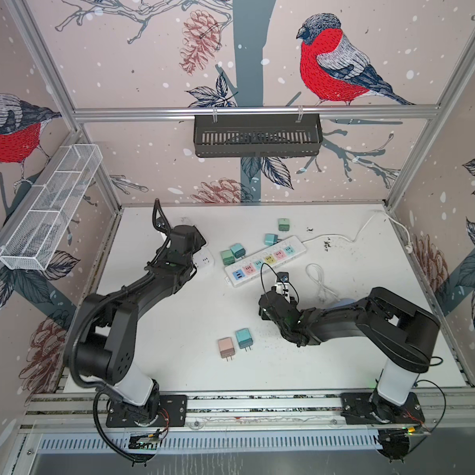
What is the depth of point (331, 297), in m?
0.948
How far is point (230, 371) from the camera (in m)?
0.820
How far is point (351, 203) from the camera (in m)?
1.268
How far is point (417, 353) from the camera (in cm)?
46.2
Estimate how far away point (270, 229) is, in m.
1.135
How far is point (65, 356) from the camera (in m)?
0.462
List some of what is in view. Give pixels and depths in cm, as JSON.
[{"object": "aluminium base rail", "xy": [206, 417], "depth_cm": 74.2}, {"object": "teal plug adapter front", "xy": [244, 339], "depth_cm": 84.5}, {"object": "black wire basket", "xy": [238, 135], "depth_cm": 107.8}, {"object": "teal plug adapter", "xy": [238, 251], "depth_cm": 105.3}, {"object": "white mesh shelf", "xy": [32, 242], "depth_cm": 71.8}, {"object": "teal plug adapter by strip", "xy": [270, 239], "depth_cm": 109.0}]
